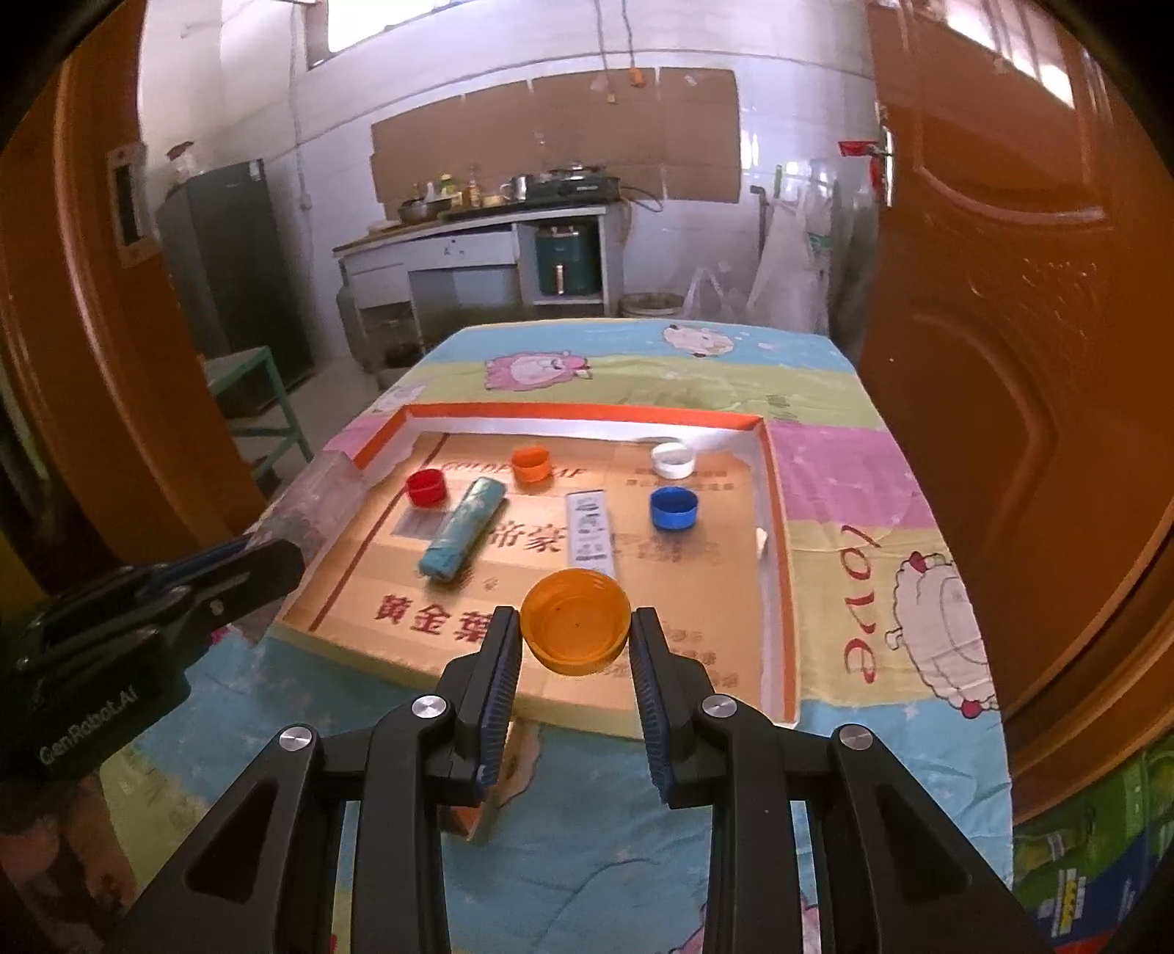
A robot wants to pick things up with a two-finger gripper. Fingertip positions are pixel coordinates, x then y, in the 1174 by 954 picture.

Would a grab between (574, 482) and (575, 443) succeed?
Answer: No

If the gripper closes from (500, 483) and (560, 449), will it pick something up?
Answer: Yes

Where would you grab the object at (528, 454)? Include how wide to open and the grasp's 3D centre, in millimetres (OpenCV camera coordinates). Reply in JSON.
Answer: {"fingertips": [[497, 473], [565, 459]], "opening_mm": 50, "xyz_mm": [-34, -26, 326]}

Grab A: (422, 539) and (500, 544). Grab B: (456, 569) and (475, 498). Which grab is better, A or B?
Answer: A

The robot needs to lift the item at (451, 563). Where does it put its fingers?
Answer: [[424, 525], [514, 538]]

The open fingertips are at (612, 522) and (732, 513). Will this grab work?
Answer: Yes

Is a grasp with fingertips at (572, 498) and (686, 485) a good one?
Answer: No

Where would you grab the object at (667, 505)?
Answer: [[632, 511], [714, 517]]

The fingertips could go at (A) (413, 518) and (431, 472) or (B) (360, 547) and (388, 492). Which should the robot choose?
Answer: A

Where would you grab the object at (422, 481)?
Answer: [[395, 506], [461, 481]]

